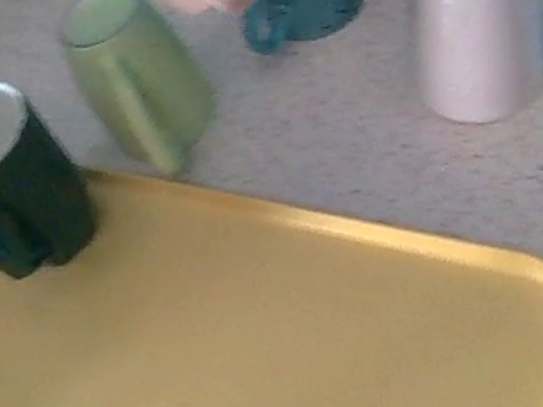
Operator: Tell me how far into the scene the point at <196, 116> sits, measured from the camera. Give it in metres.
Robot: 0.488 metres.
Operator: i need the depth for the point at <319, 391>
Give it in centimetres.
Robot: 36.9 centimetres or so.
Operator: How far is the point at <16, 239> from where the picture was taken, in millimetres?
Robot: I'd estimate 387 millimetres.
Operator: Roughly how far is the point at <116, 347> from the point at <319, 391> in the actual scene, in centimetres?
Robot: Roughly 12.9 centimetres in a straight line.
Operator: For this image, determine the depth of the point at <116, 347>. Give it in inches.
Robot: Somewhere near 16.5 inches.
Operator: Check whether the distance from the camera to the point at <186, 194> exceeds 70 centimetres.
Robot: No.
